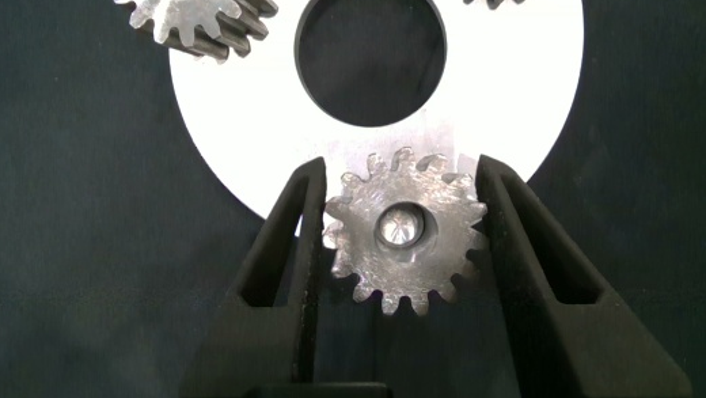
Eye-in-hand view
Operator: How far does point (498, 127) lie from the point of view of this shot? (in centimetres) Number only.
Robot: 14.6
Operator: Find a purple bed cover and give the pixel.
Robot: Purple bed cover not visible.
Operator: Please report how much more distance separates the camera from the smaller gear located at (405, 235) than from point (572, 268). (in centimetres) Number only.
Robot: 2.5
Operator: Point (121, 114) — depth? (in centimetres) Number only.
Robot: 16.4
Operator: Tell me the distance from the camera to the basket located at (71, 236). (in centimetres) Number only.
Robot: Not in frame.
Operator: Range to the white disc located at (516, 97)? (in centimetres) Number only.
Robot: 14.4
